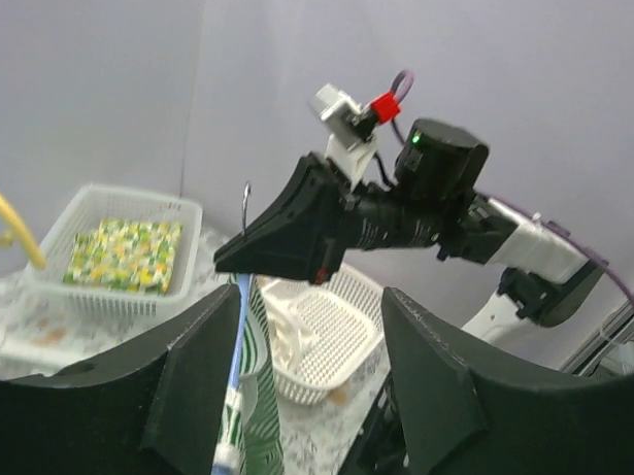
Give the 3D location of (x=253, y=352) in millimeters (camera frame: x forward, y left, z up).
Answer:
(326, 52, -94)

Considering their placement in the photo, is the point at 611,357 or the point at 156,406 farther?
the point at 611,357

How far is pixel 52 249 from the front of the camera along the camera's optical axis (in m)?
0.725

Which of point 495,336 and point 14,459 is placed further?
point 495,336

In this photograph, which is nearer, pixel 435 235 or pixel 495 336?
pixel 435 235

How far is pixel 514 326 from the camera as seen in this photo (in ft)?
1.865

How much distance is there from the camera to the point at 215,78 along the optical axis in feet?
3.196

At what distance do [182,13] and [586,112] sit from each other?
0.813 m

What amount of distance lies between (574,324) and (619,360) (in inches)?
4.58

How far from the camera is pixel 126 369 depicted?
0.232 ft

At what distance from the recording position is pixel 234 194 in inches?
42.12

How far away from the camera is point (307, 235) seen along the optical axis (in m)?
0.340

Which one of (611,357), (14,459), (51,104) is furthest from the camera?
(611,357)

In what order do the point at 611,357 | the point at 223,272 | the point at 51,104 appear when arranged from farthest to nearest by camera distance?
the point at 611,357
the point at 51,104
the point at 223,272

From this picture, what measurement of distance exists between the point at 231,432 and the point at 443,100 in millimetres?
692

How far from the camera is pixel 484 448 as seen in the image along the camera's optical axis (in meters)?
0.062

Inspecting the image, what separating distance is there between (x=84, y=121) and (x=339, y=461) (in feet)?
2.622

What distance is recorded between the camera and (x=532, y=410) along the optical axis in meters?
0.048

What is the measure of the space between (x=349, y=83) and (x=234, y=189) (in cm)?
41.5

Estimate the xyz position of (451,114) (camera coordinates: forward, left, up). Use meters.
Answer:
(0.757, -0.250, 0.228)

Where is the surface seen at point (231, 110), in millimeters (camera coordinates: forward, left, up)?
(985, 208, 308)

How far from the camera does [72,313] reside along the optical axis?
0.736 m

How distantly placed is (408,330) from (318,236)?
0.778 ft
